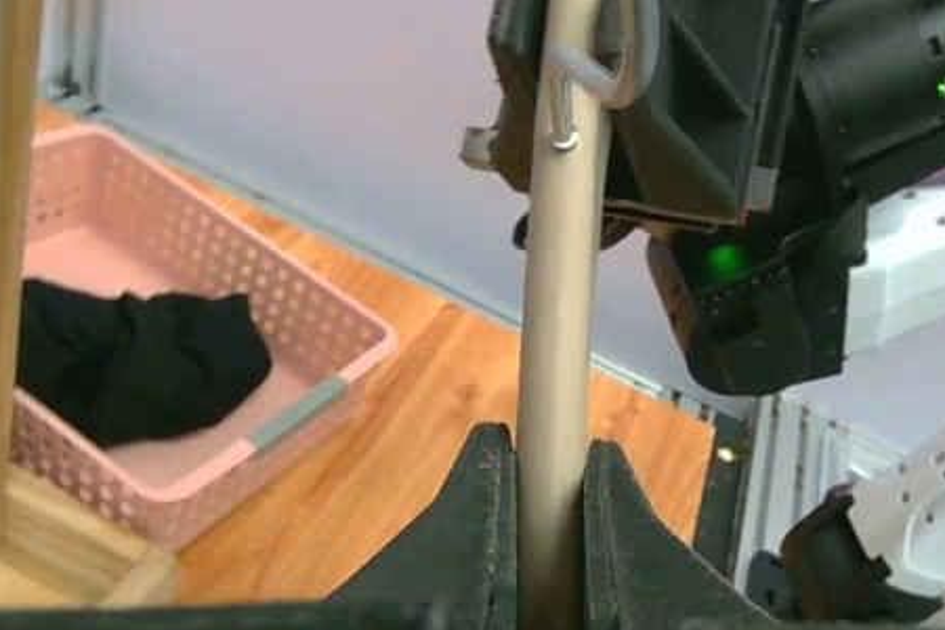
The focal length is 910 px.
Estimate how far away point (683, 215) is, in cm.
21.2
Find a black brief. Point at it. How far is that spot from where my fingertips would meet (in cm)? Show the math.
Where the fingertips would meet: pixel (561, 456), depth: about 14.9 cm
Black brief: pixel (133, 360), depth: about 54.5 cm
Forward = object depth - fingertip depth = 54.5 - 14.9 = 39.6 cm
Right of the fingertips: about -26.0 cm
Down from the fingertips: about -0.8 cm
Total distance = sqrt(forward^2 + right^2 + down^2) = sqrt(39.6^2 + (-26.0)^2 + (-0.8)^2) = 47.4 cm
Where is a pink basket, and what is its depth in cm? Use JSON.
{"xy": [70, 444], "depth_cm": 47.2}
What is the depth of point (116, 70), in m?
0.872
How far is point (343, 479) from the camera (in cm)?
60.8
